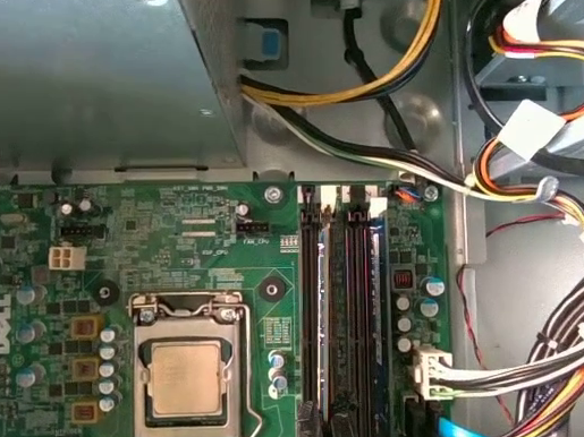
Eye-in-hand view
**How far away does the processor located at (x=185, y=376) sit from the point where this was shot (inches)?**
roughly 7.5 in

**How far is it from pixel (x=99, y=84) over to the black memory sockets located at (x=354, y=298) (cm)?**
roughly 12.8 cm

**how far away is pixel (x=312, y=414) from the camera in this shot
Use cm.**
roughly 13.3 cm

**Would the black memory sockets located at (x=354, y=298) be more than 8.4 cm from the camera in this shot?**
yes

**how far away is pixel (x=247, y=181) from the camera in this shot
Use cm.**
roughly 21.7 cm

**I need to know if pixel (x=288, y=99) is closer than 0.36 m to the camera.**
yes

